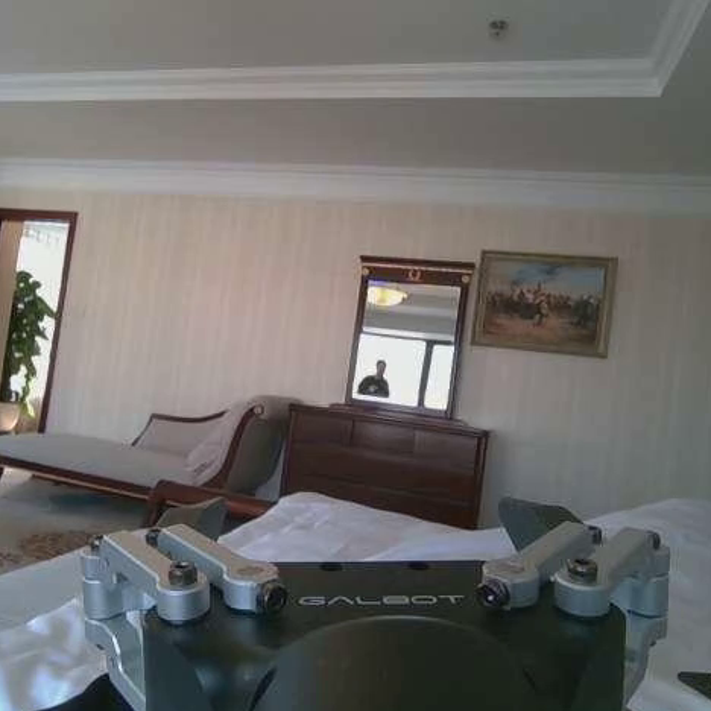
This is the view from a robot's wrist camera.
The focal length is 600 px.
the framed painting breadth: 0.8 metres
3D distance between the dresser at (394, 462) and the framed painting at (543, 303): 1.4 metres
